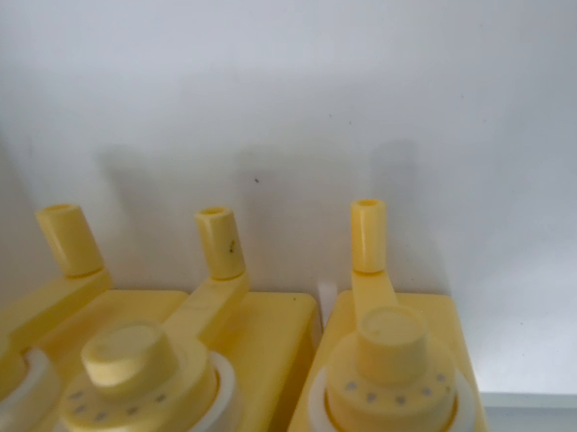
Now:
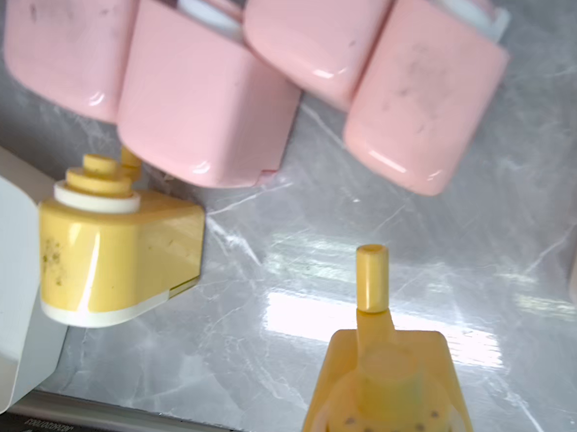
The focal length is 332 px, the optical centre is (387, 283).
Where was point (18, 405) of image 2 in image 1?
out of view
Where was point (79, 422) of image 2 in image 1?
out of view
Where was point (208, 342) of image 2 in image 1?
out of view
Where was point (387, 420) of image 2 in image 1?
moved
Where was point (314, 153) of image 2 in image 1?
out of view
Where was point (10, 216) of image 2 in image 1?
out of view
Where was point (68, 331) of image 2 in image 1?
out of view
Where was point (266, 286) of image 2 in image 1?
out of view
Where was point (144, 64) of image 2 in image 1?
out of view
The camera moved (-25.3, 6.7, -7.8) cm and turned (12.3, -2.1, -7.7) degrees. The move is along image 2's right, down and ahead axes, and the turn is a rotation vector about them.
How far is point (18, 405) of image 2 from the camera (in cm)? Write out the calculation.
Match in image 1: out of view, so can't triangulate
Depth ≈ 30.9 cm
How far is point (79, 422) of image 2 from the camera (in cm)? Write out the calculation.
Match in image 1: out of view, so can't triangulate
Depth ≈ 30.9 cm
